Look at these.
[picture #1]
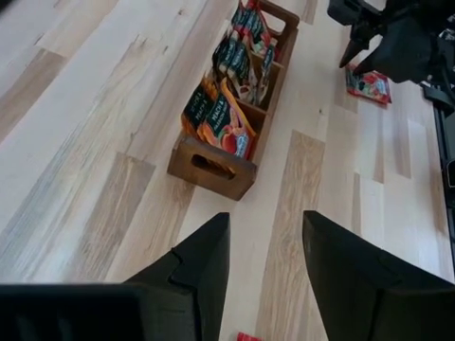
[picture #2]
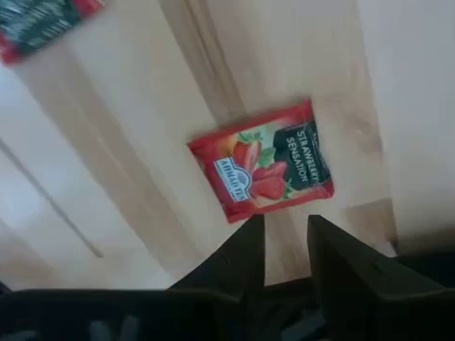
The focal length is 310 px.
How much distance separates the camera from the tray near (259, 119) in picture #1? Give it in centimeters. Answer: Close to 31.6 cm.
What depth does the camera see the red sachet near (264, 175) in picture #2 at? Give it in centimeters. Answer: Somewhere near 18.9 cm.
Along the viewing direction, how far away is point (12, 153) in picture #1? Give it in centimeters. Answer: Estimated at 27.7 cm.
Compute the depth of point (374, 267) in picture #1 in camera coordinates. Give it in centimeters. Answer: Looks like 6.4 cm.
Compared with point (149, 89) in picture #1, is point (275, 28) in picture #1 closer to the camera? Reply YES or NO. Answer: NO
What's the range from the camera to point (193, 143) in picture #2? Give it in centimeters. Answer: Somewhere near 18.5 cm.
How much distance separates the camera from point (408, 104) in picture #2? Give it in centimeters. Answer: Its depth is about 15.7 cm.
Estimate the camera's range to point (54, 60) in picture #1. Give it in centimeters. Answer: I'd estimate 33.1 cm.
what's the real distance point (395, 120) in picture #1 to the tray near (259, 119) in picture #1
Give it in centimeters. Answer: I get 25.4 cm.
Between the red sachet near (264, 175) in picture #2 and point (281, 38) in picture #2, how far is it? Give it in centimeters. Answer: About 7.8 cm, straight-line.
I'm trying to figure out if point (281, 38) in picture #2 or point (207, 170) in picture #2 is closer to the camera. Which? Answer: Point (281, 38) in picture #2 is closest.
